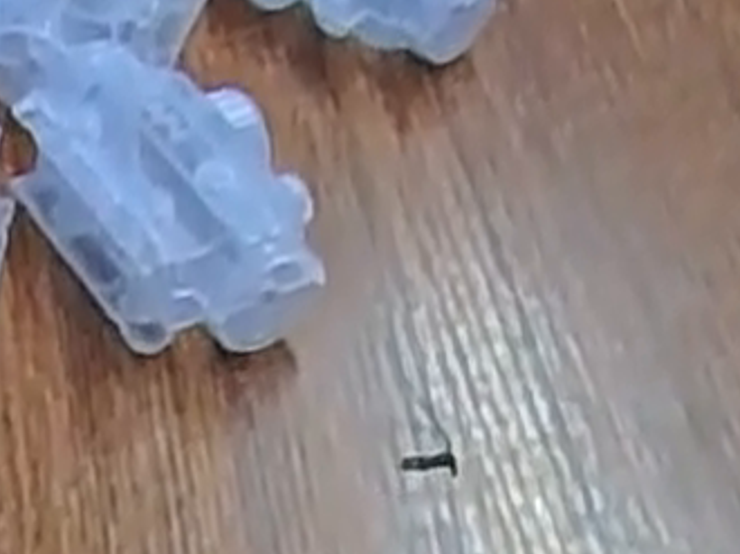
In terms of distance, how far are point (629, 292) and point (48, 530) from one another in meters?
0.126

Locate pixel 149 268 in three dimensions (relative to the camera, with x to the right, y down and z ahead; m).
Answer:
(-0.040, -0.002, 0.313)

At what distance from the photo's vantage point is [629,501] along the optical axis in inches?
12.58

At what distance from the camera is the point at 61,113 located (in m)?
0.327

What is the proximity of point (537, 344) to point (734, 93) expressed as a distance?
0.090m

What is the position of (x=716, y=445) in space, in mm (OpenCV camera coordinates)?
(66, 32, 331)

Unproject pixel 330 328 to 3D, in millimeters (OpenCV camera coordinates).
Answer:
(-8, 10, 334)

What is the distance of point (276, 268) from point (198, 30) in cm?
8.5

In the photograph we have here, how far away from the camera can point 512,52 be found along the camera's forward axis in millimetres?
390

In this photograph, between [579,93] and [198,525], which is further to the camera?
[579,93]

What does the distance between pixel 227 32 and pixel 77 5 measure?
0.045 meters

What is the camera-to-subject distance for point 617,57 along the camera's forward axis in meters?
0.394

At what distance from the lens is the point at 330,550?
307 mm

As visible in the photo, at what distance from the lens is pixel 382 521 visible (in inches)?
12.28

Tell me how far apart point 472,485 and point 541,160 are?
83 mm

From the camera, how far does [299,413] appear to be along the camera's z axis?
0.325 meters

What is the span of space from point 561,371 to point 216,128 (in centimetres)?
8.2

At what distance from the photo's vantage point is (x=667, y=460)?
327mm

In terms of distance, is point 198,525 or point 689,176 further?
point 689,176

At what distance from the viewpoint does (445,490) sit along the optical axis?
31.6cm
